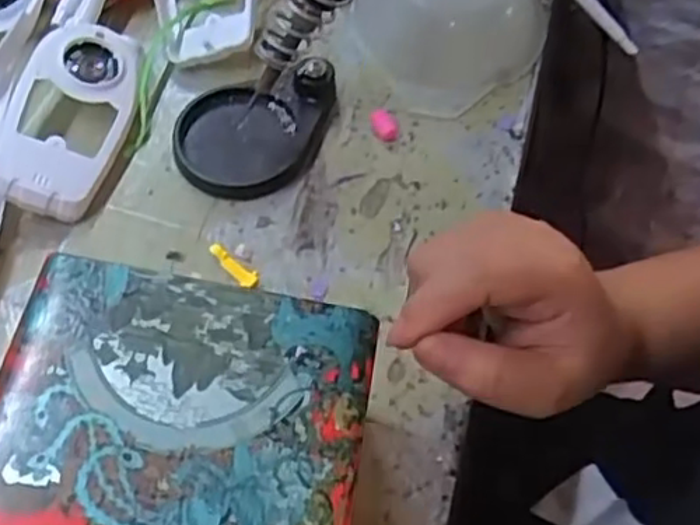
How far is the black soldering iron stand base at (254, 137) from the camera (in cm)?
41.9
